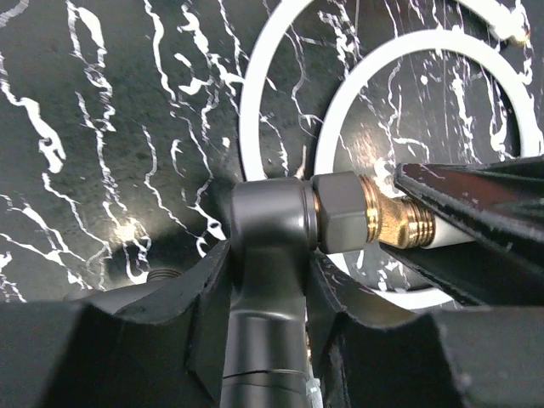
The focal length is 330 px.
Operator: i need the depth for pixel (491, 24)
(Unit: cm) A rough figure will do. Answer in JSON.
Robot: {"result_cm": 30}
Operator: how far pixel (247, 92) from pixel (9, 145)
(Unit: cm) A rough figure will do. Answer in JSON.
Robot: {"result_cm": 17}
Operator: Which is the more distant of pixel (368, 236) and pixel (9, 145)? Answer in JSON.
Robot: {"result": "pixel (9, 145)"}
